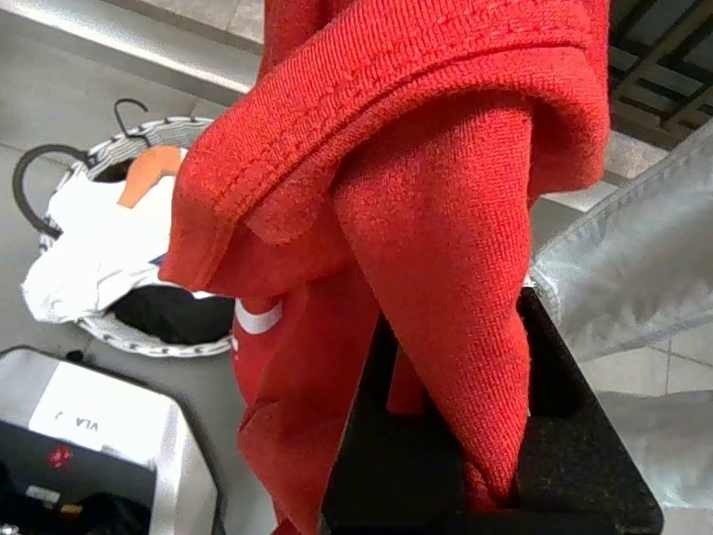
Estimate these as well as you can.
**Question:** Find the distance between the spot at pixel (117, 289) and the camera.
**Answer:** It's about 76.2 cm away.

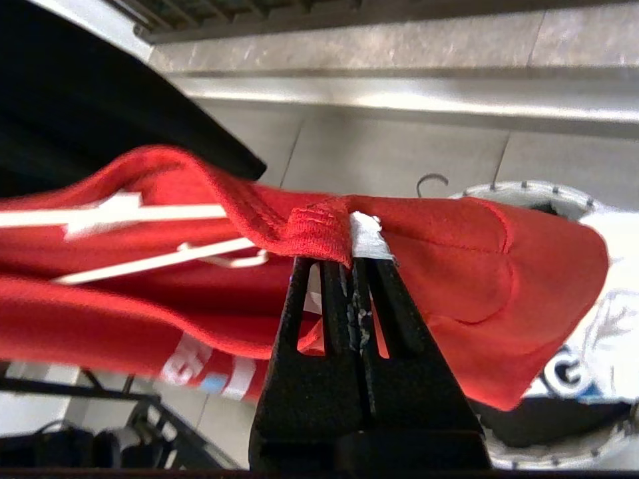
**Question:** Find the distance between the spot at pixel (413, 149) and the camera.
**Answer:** It's about 104.8 cm away.

